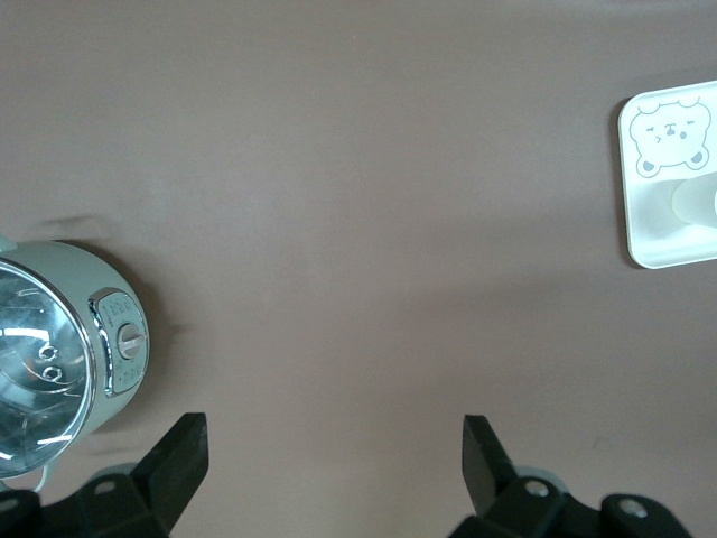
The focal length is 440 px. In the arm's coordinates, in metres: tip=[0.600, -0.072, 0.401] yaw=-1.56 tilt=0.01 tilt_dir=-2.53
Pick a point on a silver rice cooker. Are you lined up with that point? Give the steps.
Silver rice cooker: pixel (56, 349)
Going straight down, the gripper lands at: (352, 291)
Gap right in the image ≈ -0.319 m
Gap up in the image ≈ -0.043 m
Image right, in the arm's axes = (cos(yaw), sin(yaw)) = (cos(-1.56), sin(-1.56)) = (0.011, -1.000)
Image up, in the arm's axes = (-sin(yaw), cos(yaw)) = (1.000, 0.011)
Move = gap right × image right + gap up × image up = -0.319 × (0.011, -1.000) + (-0.043) × (1.000, 0.011) = (-0.047, 0.319) m
Target = tip + move = (0.600, -0.072) + (-0.047, 0.319) = (0.553, 0.247) m
Length of the move = √((-0.047)² + 0.319²) = 0.322 m
Lined up (within 0.02 m)? 0.322 ≥ 0.02, so no
